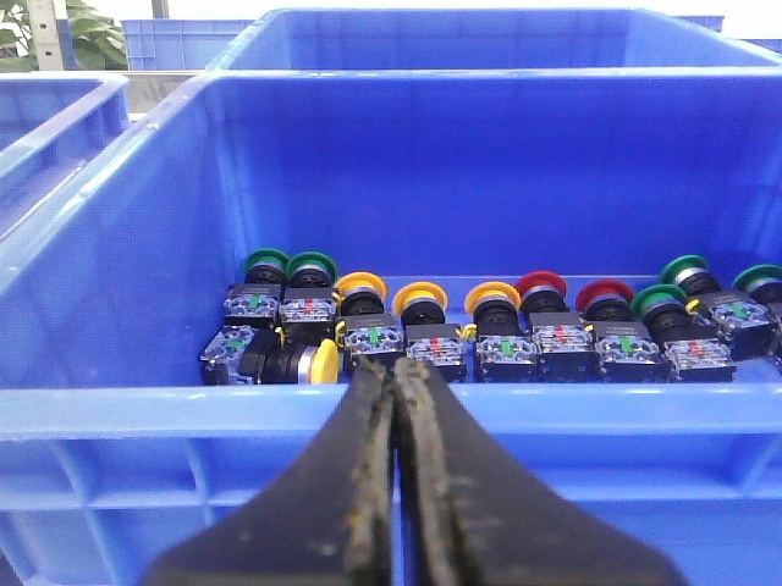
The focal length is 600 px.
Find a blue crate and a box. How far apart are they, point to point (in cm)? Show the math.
Blue crate: at (161, 43), depth ≈ 138.4 cm
Box: at (288, 39), depth ≈ 69.7 cm
Offset across the image ≈ 47.8 cm
Depth offset = 138.4 - 69.7 = 68.7 cm
Distance = sqrt(offset across the image^2 + depth offset^2) = sqrt(47.8^2 + 68.7^2) = 83.7 cm
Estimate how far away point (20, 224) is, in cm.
21.2
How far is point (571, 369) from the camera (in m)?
0.371
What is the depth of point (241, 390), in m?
0.145
